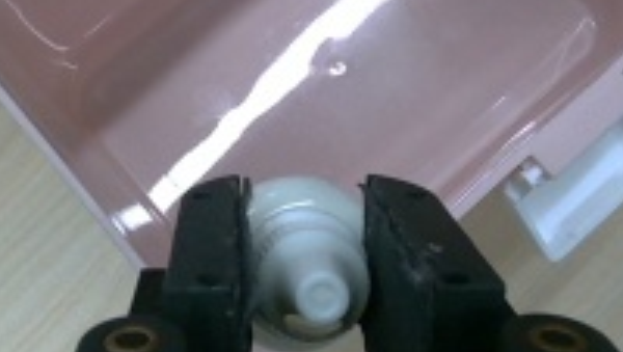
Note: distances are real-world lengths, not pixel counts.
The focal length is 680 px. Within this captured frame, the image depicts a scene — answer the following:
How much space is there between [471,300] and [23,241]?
26.4 cm

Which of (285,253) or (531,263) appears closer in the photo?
(285,253)

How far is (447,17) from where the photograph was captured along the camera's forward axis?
31.5 centimetres

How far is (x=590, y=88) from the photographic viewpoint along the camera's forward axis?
0.18 meters

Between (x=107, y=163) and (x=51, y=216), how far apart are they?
3.5 cm

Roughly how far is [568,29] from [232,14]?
0.500 ft

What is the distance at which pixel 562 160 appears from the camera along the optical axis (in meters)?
0.17

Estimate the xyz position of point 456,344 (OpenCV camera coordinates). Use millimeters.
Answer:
(15, 18, 72)

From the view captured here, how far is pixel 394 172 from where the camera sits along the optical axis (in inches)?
11.89

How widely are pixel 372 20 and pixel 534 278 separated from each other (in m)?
0.13

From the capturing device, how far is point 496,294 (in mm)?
72

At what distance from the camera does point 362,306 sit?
0.300ft

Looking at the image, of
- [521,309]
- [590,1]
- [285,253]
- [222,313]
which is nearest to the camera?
[222,313]

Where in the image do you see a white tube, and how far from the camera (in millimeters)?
(303, 263), 89 millimeters

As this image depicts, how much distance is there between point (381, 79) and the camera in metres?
0.31

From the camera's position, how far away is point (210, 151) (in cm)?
30.1

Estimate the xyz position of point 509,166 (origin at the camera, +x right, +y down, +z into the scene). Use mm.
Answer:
(48, -2, 171)

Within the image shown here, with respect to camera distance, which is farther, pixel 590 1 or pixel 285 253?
pixel 590 1
